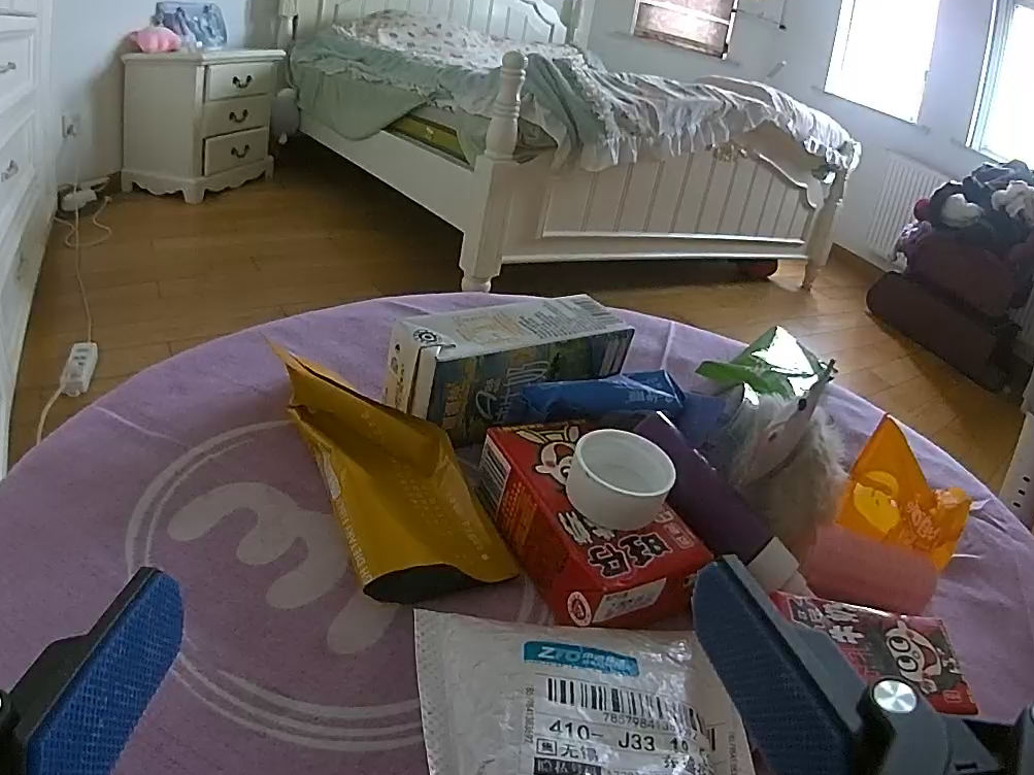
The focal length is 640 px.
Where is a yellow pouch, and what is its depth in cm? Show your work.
Location: (397, 499)
Endpoints: (327, 489), (449, 441)
Apparent size = sqrt((449 - 327)^2 + (489 - 441)^2) = 131 px
Physical size: about 5.3 cm
Distance from the camera = focal length * physical size / apparent size = 640 * 5.3 / 131 = 25.9 cm
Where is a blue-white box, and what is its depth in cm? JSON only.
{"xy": [506, 347], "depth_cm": 26.7}
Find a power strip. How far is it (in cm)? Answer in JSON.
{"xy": [77, 368], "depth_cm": 125.3}
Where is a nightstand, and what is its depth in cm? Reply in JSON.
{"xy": [200, 118], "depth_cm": 216.9}
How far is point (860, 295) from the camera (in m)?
2.64
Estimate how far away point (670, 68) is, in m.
3.58
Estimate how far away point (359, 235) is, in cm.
217.4
